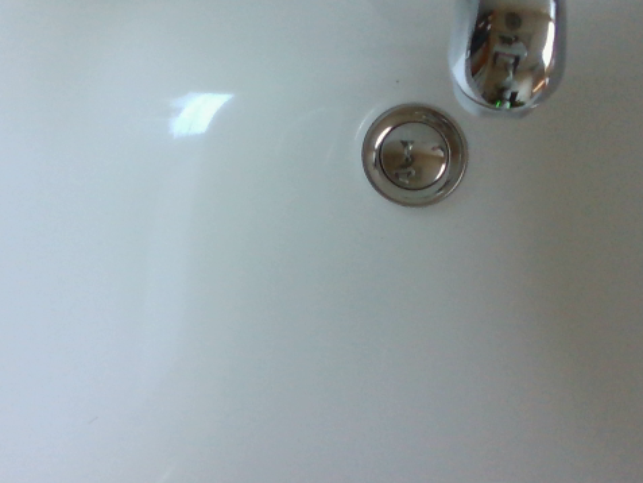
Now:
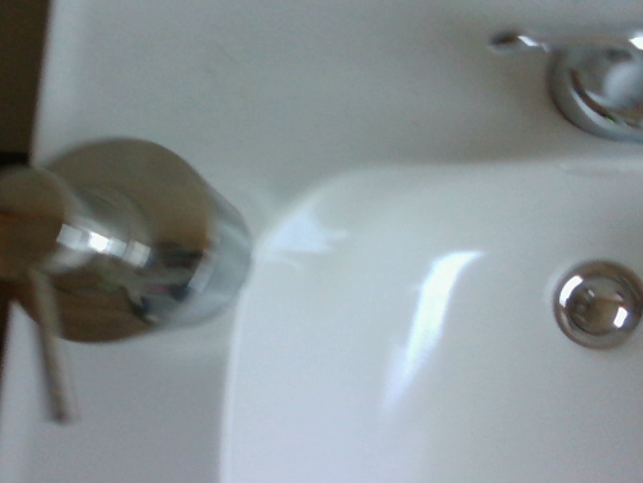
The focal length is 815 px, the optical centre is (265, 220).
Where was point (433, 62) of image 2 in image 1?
out of view
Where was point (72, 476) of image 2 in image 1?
out of view
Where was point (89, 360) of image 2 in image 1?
out of view
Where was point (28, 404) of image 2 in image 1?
out of view
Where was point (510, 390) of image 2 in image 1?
[242, 212]
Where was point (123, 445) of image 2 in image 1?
out of view
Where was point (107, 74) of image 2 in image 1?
out of view
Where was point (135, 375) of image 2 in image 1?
out of view
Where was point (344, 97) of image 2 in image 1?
out of view
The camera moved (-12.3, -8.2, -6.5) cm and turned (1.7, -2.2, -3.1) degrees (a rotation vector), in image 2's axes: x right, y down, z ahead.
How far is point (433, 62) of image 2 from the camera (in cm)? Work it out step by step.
In image 1: out of view, so can't triangulate
Depth by eye ~ 37.3 cm
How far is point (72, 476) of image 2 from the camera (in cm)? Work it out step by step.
In image 1: out of view, so can't triangulate
Depth by eye ~ 38.0 cm
